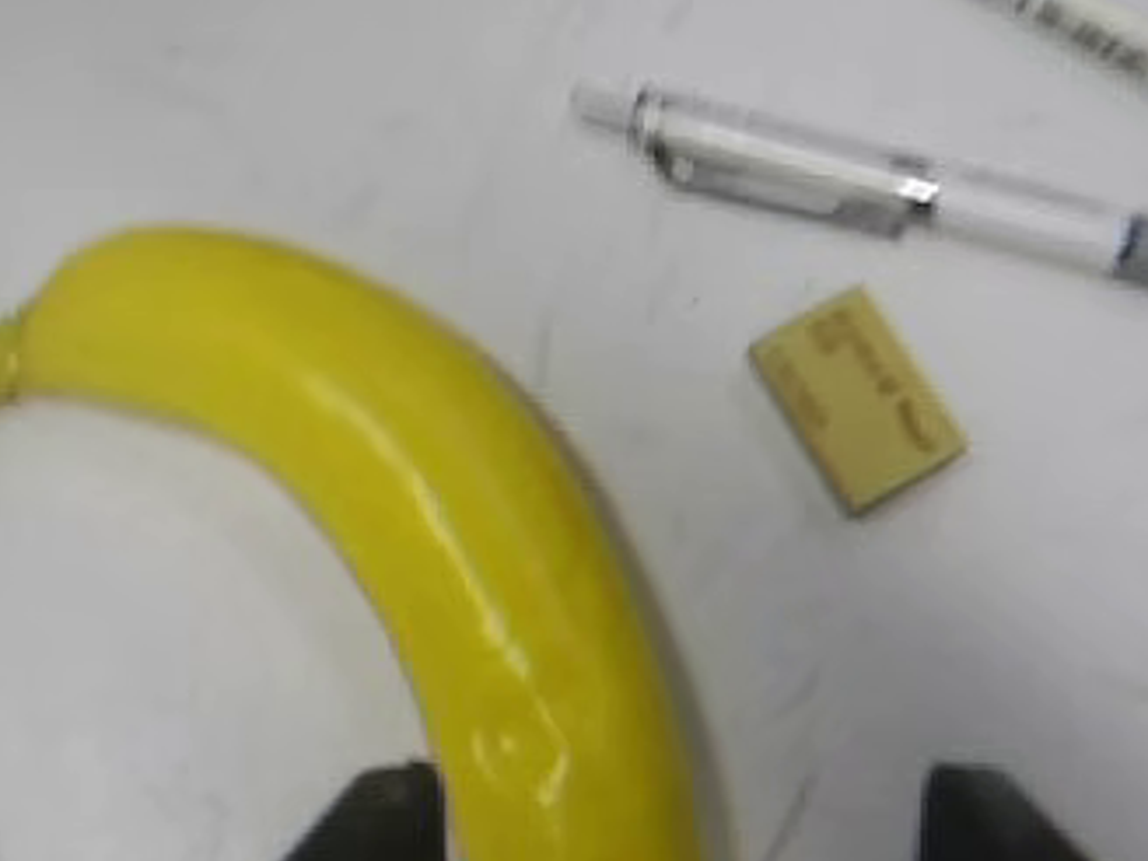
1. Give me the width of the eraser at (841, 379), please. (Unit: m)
To grasp the eraser at (841, 379), the gripper must open about 0.021 meters.
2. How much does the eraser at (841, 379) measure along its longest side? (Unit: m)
The real-world length of the eraser at (841, 379) comes to approximately 0.031 meters.
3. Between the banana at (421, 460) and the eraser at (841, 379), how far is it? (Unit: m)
A straight line from the eraser at (841, 379) to the banana at (421, 460) would be 0.069 meters long.
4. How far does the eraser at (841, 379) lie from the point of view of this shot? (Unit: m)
Measured from the camera, the eraser at (841, 379) is 0.267 meters away.
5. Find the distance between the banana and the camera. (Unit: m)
The banana sits 0.240 meters from the camera.
